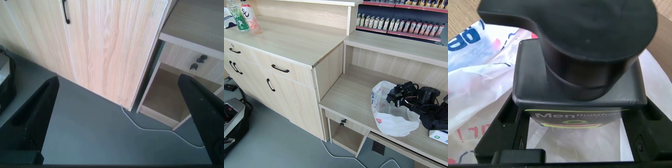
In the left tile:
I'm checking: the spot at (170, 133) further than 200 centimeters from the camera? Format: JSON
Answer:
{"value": false}
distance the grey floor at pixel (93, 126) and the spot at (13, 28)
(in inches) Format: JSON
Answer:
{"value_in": 32.0}
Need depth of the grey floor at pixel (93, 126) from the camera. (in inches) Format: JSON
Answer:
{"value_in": 40.2}
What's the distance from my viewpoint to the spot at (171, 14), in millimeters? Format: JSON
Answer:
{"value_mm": 623}
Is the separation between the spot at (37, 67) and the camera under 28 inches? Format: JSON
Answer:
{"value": false}
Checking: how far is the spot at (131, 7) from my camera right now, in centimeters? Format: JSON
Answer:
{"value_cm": 53.1}
